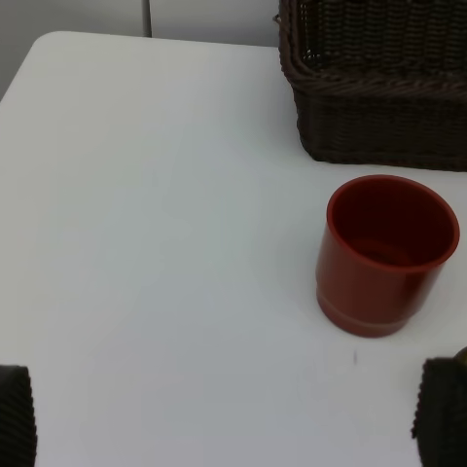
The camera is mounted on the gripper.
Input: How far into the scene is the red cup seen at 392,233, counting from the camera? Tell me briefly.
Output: The red cup seen at 392,233 sits 0.423 m from the camera.
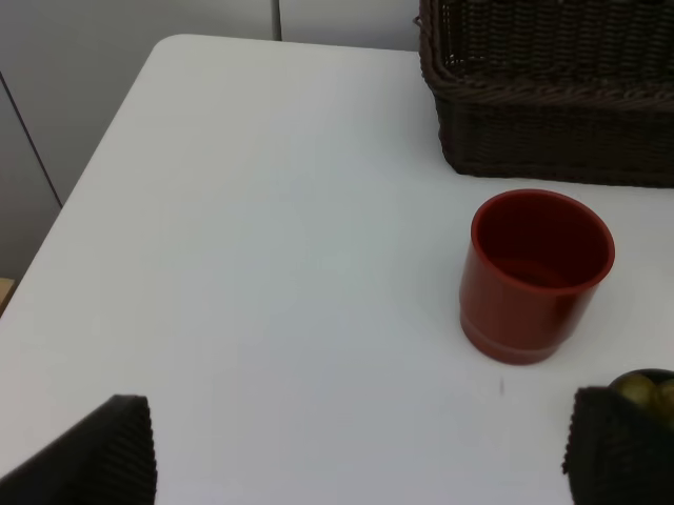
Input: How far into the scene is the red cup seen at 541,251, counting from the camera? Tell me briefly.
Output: The red cup seen at 541,251 sits 0.423 m from the camera.
